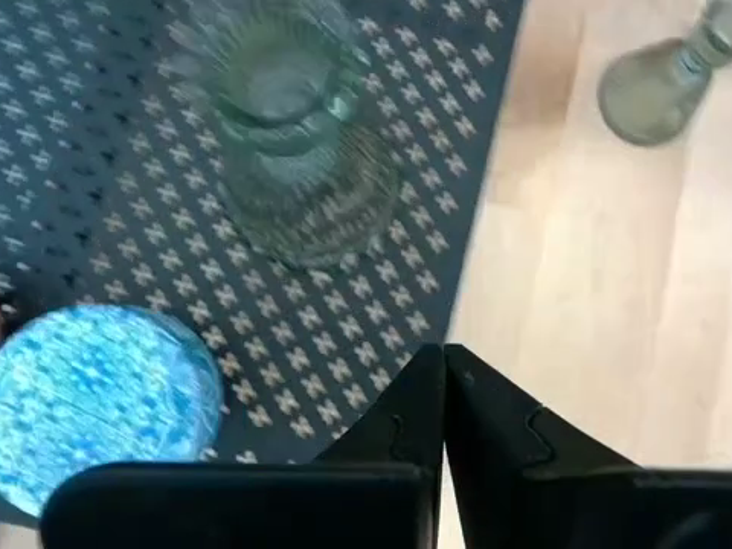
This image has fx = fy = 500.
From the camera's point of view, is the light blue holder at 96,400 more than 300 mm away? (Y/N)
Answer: N
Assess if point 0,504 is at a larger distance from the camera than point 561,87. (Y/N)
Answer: N
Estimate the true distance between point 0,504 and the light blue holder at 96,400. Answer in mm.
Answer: 75
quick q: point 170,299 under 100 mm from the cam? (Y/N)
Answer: N
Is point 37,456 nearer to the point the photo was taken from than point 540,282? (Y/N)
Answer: Y
